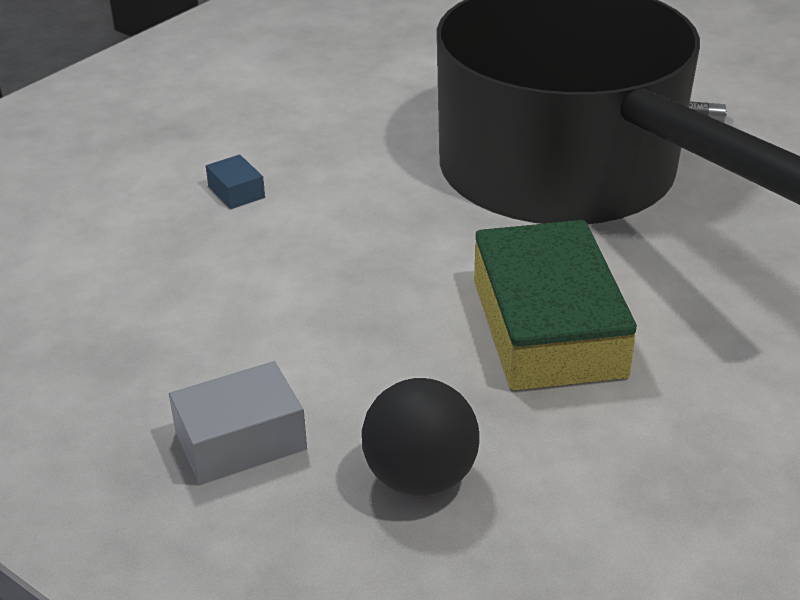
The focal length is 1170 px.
From where the picture was taken, the sponge at (552, 305) is about 24.7 in away.
Seen from the camera, the pot at (580, 133) lies at a depth of 28.0 in.
The sponge at (552, 305) and the block at (235, 181) sit about 9.9 in from each other.
The segment joining the pot at (580, 133) and the surface at (776, 46) has a length of 13.1 in.
As the crow flies, the surface at (654, 363) to the surface at (378, 184) is 9.6 in.
The camera sees the surface at (776, 46) at a depth of 37.7 in.
Of the surface at (654, 363) and the block at (235, 181), the lower depth value goes to the surface at (654, 363).
The depth of the surface at (358, 313) is 27.0 in.
